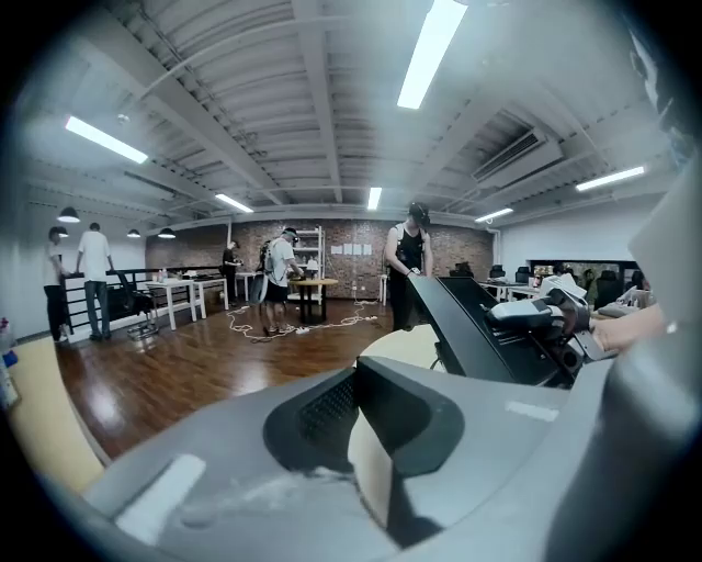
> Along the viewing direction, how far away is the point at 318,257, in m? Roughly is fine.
Roughly 4.03m
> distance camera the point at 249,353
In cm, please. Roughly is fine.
Roughly 161cm
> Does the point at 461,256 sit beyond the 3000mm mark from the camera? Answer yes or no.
Yes
